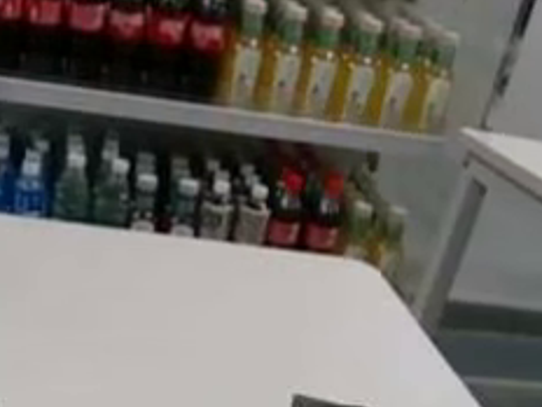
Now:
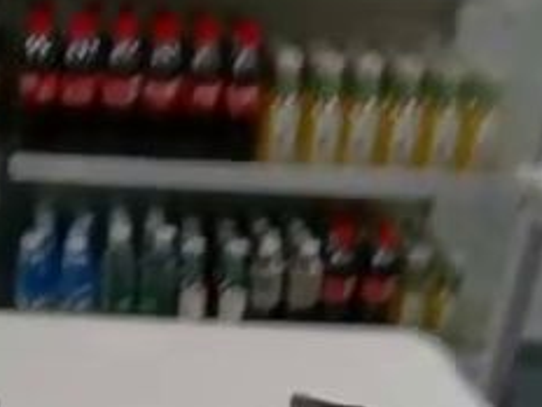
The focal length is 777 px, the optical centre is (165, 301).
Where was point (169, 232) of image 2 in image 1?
[123, 165]
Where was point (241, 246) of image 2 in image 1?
[193, 185]
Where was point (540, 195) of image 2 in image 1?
[480, 159]
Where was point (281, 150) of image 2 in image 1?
[241, 92]
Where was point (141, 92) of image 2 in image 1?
[108, 20]
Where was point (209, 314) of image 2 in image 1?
hidden
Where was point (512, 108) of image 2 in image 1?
[463, 72]
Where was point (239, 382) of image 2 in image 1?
[199, 291]
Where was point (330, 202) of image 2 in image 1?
[284, 147]
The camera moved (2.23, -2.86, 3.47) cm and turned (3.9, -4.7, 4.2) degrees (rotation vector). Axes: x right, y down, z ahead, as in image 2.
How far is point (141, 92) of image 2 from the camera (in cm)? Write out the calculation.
In image 1: (108, 20)
Lens distortion: small
Corrected for the turn = (108, 20) rotated by (-3.9, 4.7, -4.2) degrees = (154, 82)
Shift in x = 154 - 141 = 13 px
Pixels from centre = 154 - 165 = -11 px
Depth = (focal length * move right - pixels from centre * move ahead) / shift = (777 * 2.23 - (-11) * 3.47) / 13 = (1732.71 - (-38.17)) / 13 = 1770.88 / 13 = 136.2 cm
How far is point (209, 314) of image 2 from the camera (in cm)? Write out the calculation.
In image 1: hidden, so can't triangulate
Estimated depth ~ 148.8 cm
